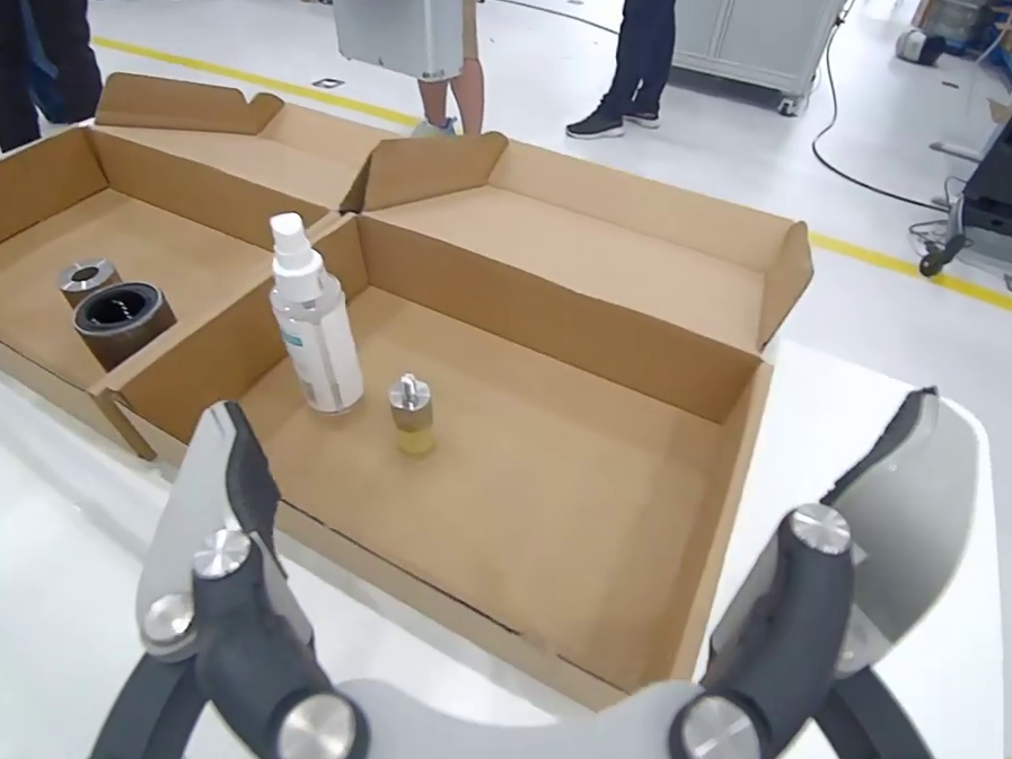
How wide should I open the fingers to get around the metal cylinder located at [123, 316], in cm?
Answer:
Around 5.0 cm
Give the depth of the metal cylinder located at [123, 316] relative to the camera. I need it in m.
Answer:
Around 0.339 m
